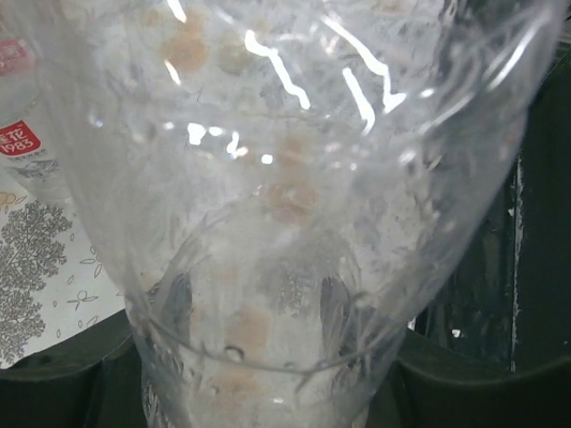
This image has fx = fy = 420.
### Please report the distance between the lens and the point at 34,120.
22.4 centimetres

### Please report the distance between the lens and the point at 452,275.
32.2 centimetres

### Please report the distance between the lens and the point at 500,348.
30.1 centimetres

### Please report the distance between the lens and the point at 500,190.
35.4 centimetres

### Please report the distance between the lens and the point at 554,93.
39.5 centimetres

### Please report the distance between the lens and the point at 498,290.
31.9 centimetres

